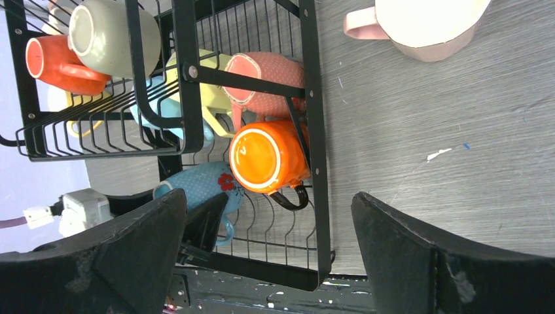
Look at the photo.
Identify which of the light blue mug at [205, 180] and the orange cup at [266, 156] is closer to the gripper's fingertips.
the orange cup
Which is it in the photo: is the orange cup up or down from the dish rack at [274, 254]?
up
